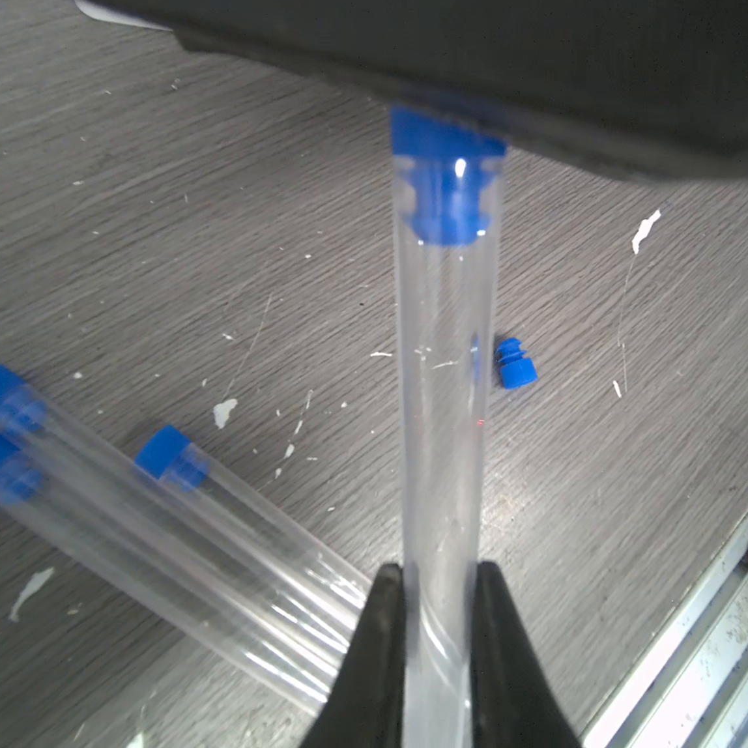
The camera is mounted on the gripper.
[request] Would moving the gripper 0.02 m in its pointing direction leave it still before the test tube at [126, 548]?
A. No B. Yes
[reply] B.
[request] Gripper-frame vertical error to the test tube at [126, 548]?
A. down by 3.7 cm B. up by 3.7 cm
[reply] A.
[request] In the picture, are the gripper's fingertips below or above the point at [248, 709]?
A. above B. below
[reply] A.
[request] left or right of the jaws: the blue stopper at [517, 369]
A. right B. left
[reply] A.
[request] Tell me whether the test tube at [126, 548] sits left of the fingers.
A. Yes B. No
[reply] A.
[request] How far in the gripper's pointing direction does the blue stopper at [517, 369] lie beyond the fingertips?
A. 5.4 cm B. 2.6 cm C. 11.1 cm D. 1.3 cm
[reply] C.
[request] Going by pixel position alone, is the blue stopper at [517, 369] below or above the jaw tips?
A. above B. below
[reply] A.
